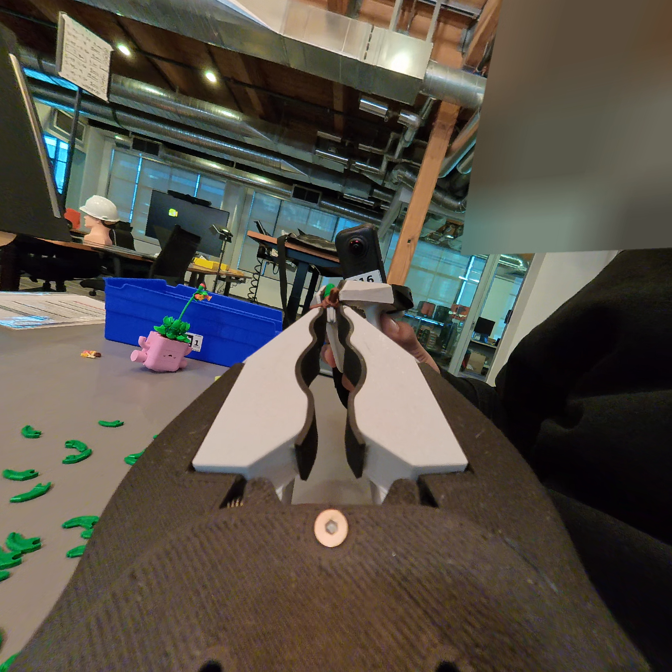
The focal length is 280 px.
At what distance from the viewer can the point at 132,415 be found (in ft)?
0.970

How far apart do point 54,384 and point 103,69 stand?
2.502m

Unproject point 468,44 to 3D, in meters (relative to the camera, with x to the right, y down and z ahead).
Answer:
(1.180, -2.600, 2.519)

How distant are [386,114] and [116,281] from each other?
10.082 ft

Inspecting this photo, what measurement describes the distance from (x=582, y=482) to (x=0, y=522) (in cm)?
36.0

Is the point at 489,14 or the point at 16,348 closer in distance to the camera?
the point at 16,348

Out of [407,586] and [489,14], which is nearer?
[407,586]

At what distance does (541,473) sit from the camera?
0.223 metres

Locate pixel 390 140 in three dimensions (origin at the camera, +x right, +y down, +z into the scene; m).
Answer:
(0.723, -2.619, 3.771)

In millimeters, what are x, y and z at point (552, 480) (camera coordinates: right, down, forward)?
(163, 108, 212)

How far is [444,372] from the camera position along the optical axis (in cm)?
34.9

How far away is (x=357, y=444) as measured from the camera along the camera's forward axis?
0.072 m

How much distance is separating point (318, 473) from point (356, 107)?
460.2 cm

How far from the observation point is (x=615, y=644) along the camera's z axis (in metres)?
0.041

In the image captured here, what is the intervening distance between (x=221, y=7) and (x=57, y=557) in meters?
3.285

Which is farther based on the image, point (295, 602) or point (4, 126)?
point (4, 126)

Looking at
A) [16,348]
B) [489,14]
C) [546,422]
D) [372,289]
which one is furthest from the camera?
[489,14]

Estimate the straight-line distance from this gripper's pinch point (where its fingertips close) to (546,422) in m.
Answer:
0.218

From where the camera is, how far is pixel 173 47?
3610 millimetres

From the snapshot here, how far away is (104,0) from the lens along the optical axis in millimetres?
2299

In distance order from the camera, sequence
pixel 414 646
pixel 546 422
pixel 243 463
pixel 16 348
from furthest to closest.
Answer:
pixel 16 348 > pixel 546 422 > pixel 243 463 > pixel 414 646

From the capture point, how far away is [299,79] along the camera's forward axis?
356.4 centimetres

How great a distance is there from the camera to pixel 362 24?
7.013 feet

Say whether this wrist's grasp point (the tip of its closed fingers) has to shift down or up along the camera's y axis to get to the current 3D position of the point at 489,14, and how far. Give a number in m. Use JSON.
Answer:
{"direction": "up", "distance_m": 2.355}

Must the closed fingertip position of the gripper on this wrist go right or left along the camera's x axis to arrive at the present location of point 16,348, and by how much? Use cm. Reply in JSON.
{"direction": "left", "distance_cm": 41.3}

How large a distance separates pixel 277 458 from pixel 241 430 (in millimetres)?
13

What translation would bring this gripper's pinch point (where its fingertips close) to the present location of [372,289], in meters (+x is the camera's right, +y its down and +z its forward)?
(0.024, -0.015, 0.029)
